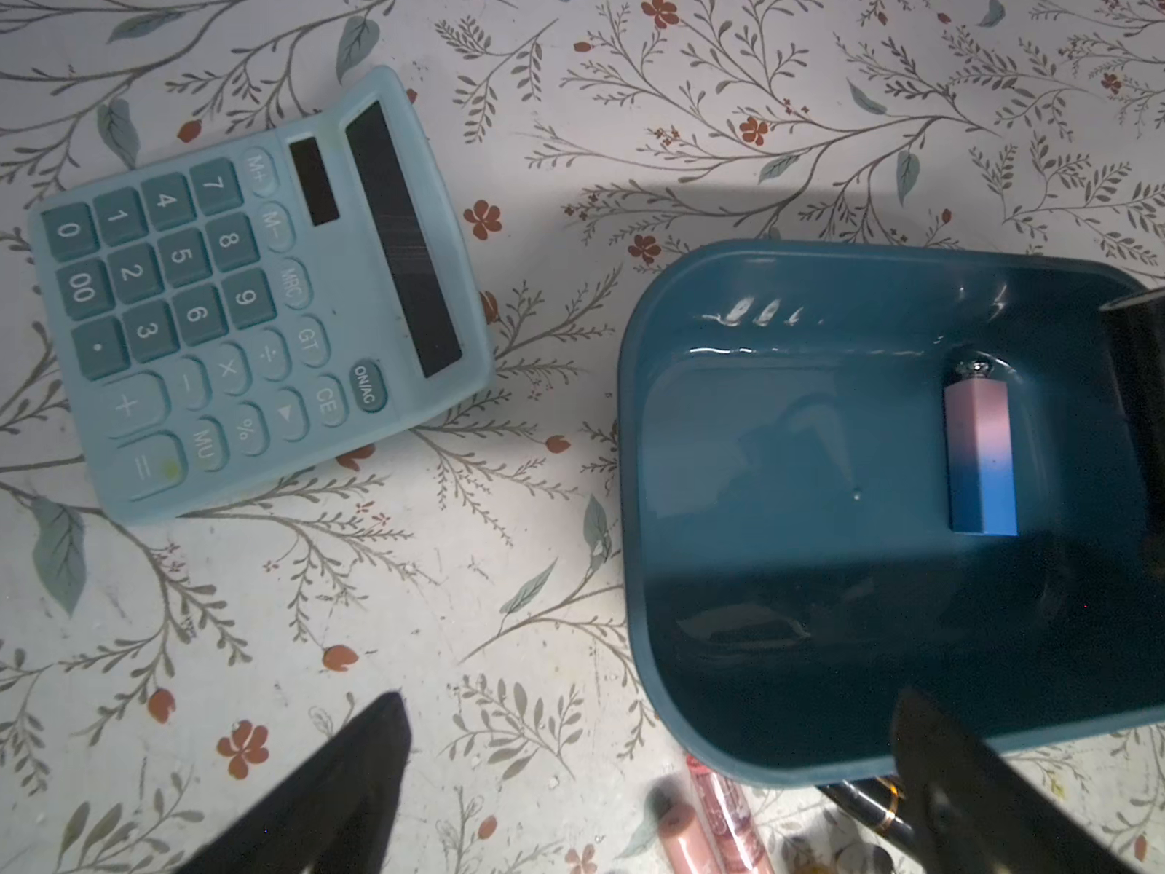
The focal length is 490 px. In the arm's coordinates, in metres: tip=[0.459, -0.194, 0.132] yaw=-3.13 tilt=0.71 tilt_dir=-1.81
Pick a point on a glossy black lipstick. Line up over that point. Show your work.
Glossy black lipstick: at (1158, 379)
Spot straight below the gripper: (591, 626)
Gap right in the image ≈ 0.151 m
Gap up in the image ≈ 0.073 m
Image right, in the arm's axes = (cos(yaw), sin(yaw)) = (cos(-3.13), sin(-3.13)) = (-1.000, -0.012)
Image up, in the arm's axes = (-sin(yaw), cos(yaw)) = (0.012, -1.000)
Move = gap right · image right + gap up · image up = 0.151 · (-1.000, -0.012) + 0.073 · (0.012, -1.000) = (-0.150, -0.075) m
Target = tip + move = (0.459, -0.194) + (-0.150, -0.075) = (0.309, -0.269) m
Distance to move = √((-0.150)² + (-0.075)²) = 0.168 m
Lined up before moving (within 0.02 m)? 0.168 ≥ 0.02, so no
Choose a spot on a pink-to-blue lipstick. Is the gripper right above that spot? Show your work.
Pink-to-blue lipstick: at (981, 454)
Spot straight below the gripper: (591, 626)
Gap right in the image ≈ 0.173 m
Gap up in the image ≈ 0.068 m
Image right, in the arm's axes = (cos(yaw), sin(yaw)) = (cos(-3.13), sin(-3.13)) = (-1.000, -0.012)
Image up, in the arm's axes = (-sin(yaw), cos(yaw)) = (0.012, -1.000)
Move = gap right · image right + gap up · image up = 0.173 · (-1.000, -0.012) + 0.068 · (0.012, -1.000) = (-0.172, -0.070) m
Target = tip + move = (0.459, -0.194) + (-0.172, -0.070) = (0.287, -0.264) m
Distance to move = √((-0.172)² + (-0.070)²) = 0.186 m
Lined up (within 0.02 m)? 0.186 ≥ 0.02, so no
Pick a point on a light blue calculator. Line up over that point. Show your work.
Light blue calculator: at (251, 293)
Spot straight below the gripper: (591, 626)
Gap right in the image ≈ -0.127 m
Gap up in the image ≈ 0.114 m
Image right, in the arm's axes = (cos(yaw), sin(yaw)) = (cos(-3.13), sin(-3.13)) = (-1.000, -0.012)
Image up, in the arm's axes = (-sin(yaw), cos(yaw)) = (0.012, -1.000)
Move = gap right · image right + gap up · image up = -0.127 · (-1.000, -0.012) + 0.114 · (0.012, -1.000) = (0.128, -0.112) m
Target = tip + move = (0.459, -0.194) + (0.128, -0.112) = (0.587, -0.306) m
Distance to move = √(0.128² + (-0.112)²) = 0.170 m
Lined up before moving (within 0.02 m)? 0.170 ≥ 0.02, so no
